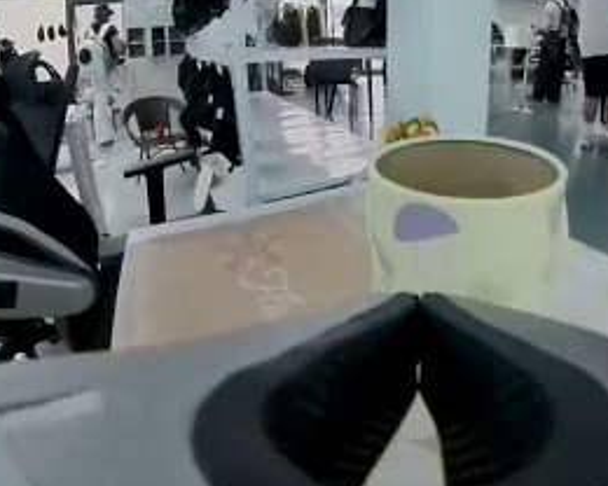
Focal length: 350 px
Looking through the camera, pixel (160,132) is about 2.76 metres away.
Measured from the camera, pixel (445,50) is 0.78 metres away.
Along the camera's viewing axis, pixel (417,108) is 0.90 metres out.
Pixel (550,246) lies at roughly 0.24 metres from the camera.
Along the camera's viewing axis, pixel (258,80) is 2.74 metres out.
The estimated depth of pixel (398,216) from the camera is 0.25 metres.
The distance between the camera and pixel (602,272) comes out to 0.37 metres.
